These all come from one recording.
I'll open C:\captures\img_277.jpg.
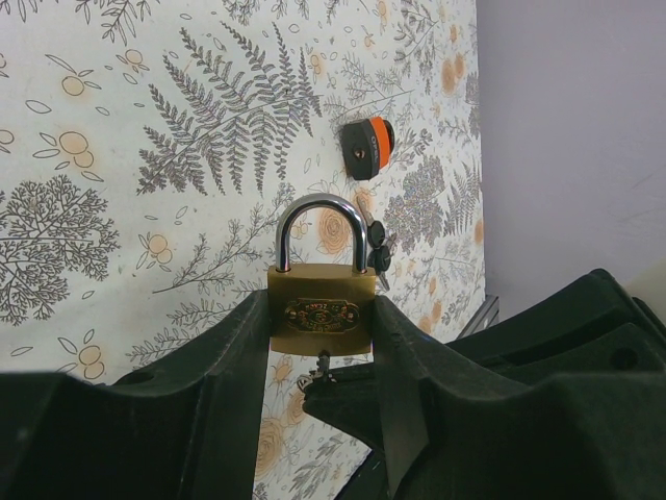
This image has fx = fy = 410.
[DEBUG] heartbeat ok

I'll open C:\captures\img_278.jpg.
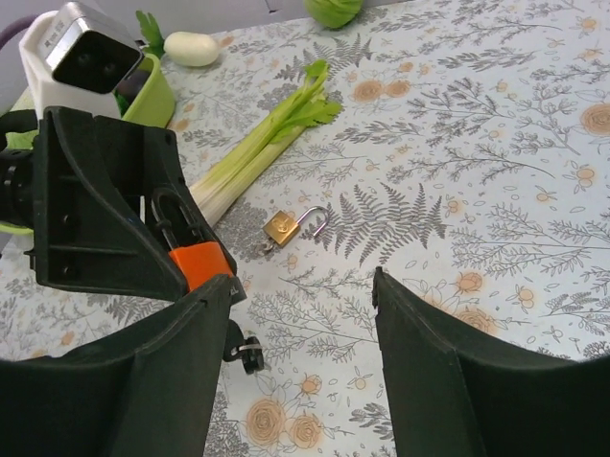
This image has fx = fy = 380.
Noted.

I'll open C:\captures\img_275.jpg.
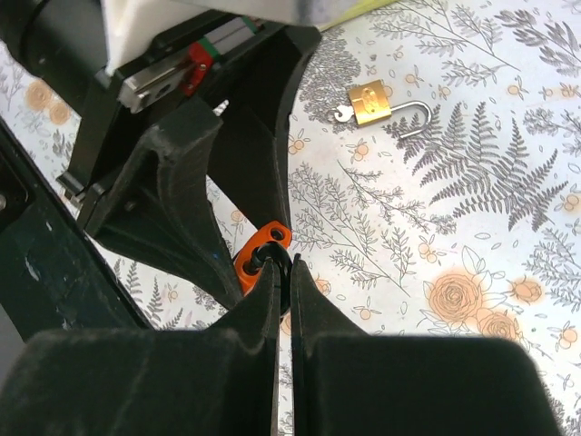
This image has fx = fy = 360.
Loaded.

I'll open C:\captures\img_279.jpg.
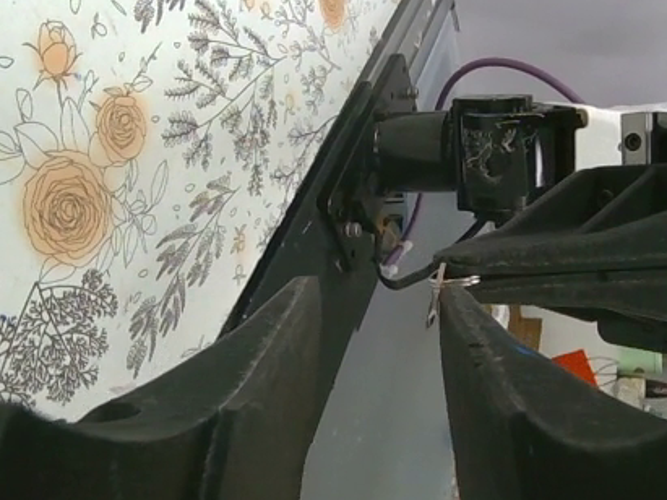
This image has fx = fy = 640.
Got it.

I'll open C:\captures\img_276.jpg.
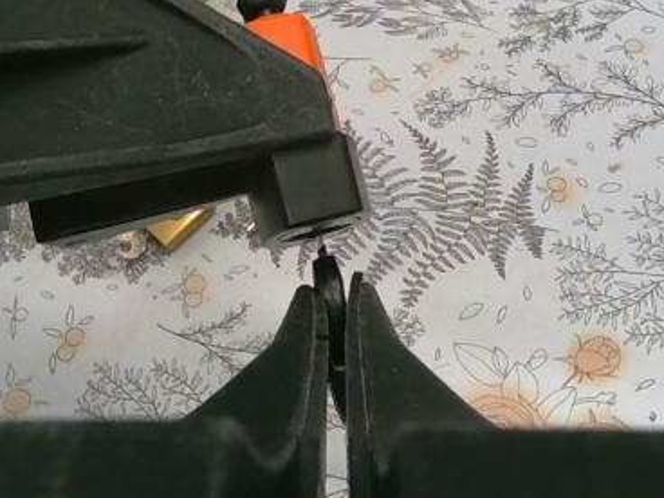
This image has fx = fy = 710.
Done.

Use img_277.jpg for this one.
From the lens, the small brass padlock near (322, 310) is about 135 millimeters away.
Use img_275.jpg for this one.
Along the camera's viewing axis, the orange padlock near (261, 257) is 154 millimeters out.
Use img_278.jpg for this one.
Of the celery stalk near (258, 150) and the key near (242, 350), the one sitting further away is the celery stalk.
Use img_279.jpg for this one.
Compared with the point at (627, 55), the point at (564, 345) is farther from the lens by 1852 millimeters.
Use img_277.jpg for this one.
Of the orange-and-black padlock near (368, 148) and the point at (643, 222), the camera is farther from the point at (643, 222).
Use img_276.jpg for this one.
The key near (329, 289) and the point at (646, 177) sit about 244 millimeters from each other.
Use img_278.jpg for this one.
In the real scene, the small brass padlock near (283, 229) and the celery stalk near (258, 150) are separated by 122 millimeters, point to point.
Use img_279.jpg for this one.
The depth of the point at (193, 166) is 300 millimeters.
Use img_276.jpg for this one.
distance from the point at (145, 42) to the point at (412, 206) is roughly 226 millimeters
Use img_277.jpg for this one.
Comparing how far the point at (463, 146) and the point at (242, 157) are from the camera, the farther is the point at (463, 146).
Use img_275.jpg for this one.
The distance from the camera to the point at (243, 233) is 347 millimeters.
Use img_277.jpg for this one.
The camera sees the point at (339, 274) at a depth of 138 millimeters.
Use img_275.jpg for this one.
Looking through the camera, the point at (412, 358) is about 33 millimeters away.
